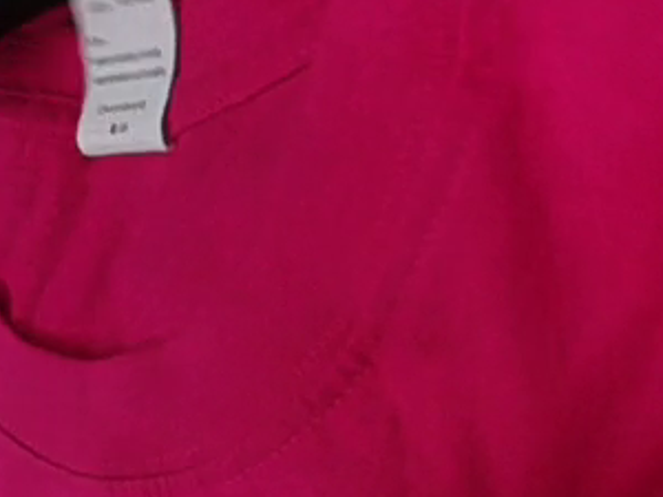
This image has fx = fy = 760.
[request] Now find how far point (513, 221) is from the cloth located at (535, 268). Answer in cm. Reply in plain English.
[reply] It's about 0.7 cm.
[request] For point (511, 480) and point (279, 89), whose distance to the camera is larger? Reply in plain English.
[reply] Point (279, 89) is the more distant one.
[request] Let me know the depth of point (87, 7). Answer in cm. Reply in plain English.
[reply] I'd say 14.6 cm.
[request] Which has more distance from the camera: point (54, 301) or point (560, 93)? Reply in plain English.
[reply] The farther one is point (54, 301).
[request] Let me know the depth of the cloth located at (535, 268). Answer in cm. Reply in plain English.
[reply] 9.4 cm, roughly.
